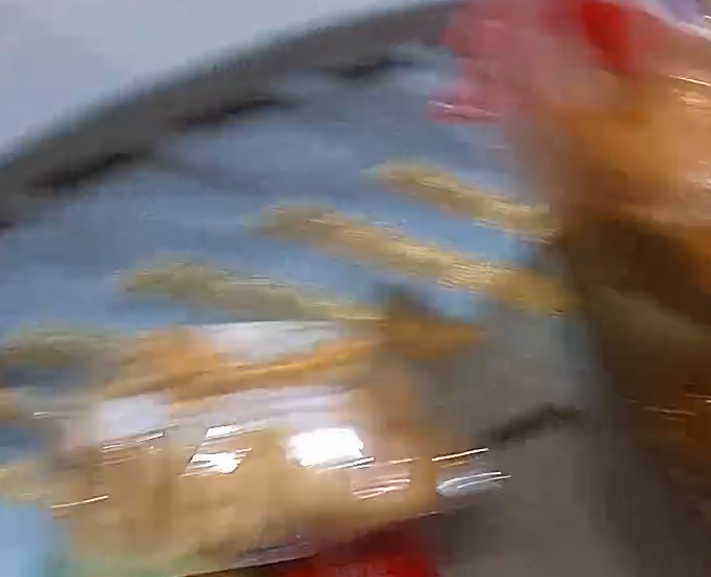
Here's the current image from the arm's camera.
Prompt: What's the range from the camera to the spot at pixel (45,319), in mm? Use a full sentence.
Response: The range from the camera to the spot at pixel (45,319) is 160 mm.

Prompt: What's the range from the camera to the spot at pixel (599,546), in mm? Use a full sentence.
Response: The range from the camera to the spot at pixel (599,546) is 134 mm.

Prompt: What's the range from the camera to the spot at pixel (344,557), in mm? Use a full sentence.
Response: The range from the camera to the spot at pixel (344,557) is 129 mm.

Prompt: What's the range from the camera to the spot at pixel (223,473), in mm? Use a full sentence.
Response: The range from the camera to the spot at pixel (223,473) is 128 mm.

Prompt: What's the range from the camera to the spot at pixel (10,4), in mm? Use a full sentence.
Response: The range from the camera to the spot at pixel (10,4) is 184 mm.

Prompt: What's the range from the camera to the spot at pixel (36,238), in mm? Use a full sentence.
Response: The range from the camera to the spot at pixel (36,238) is 153 mm.

